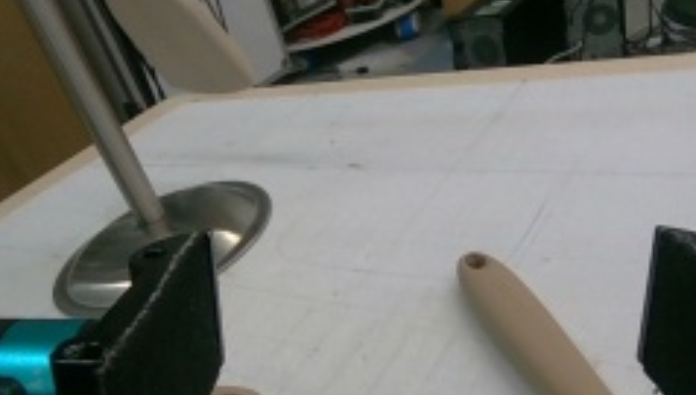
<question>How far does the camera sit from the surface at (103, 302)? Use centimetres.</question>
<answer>36.5</answer>
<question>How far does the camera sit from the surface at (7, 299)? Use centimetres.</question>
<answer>41.5</answer>
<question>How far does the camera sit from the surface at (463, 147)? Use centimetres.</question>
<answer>40.7</answer>
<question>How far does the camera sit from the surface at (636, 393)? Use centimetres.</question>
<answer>20.8</answer>
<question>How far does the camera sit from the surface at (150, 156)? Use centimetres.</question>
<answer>57.6</answer>
